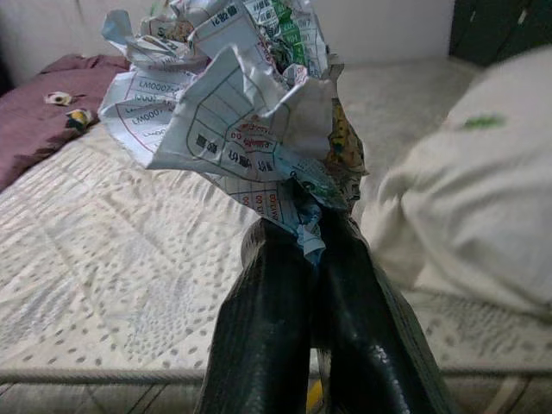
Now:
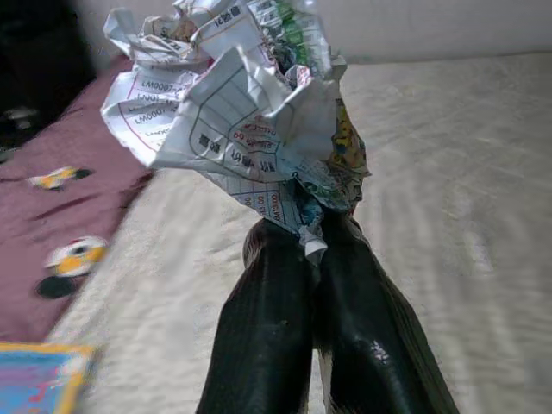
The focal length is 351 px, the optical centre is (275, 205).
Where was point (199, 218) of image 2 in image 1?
[93, 170]
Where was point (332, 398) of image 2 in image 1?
on the gripper
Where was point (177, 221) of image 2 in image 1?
[71, 173]
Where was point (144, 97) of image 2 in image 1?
moved
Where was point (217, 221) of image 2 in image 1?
[109, 169]
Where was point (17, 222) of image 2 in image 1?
out of view
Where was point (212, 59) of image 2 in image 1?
moved
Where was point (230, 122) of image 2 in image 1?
moved
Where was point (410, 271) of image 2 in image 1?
hidden
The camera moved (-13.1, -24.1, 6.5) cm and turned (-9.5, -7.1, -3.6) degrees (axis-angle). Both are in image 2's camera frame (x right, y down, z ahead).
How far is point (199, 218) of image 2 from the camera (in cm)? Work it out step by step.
Match in image 1: (93, 170)
Lens distortion: small
Corrected for the turn = (93, 170) rotated by (9.5, 7.1, 3.6) degrees = (145, 103)
Shift in y = 103 - 218 = -115 px
Pixels from centre = 103 - 205 = -102 px
Depth = (focal length · move down - pixels from centre · move ahead) / shift = (351 · (-24.1) - (-102) · 6.5) / (-115) = (-8459.1 - (-663)) / (-115) = -7796.1 / (-115) = 67.8 cm
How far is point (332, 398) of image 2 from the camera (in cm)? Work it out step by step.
Match in image 1: it moves with the camera, so can't triangulate
Estimated depth ≈ 6.6 cm
